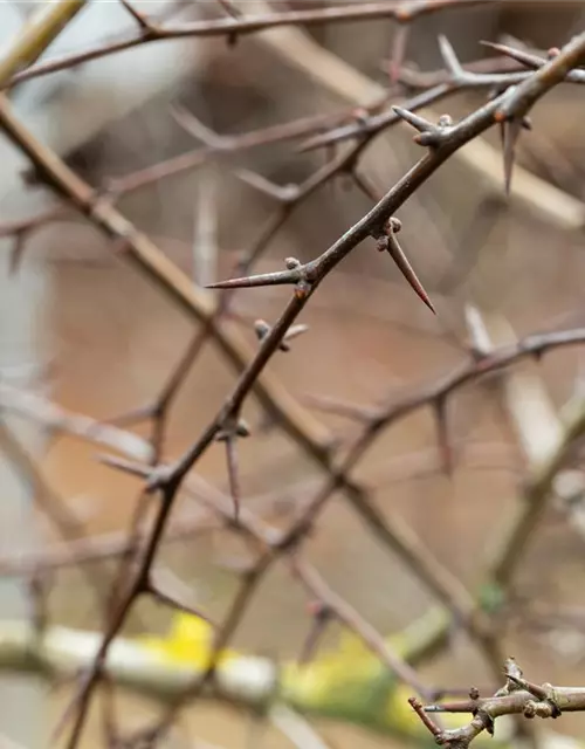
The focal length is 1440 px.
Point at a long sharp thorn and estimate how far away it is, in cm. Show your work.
Pixel: (257, 280)
Endpoints: (205, 287), (298, 275)
Size in the image = sqrt((298 - 205)**2 + (287 - 275)**2) = 94 px
True size ~ 1.6 cm
Depth = focal length * true size / size in the image = 1440 * 1.6 / 94 = 24.5 cm
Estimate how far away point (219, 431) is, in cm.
28.7
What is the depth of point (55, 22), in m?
0.296
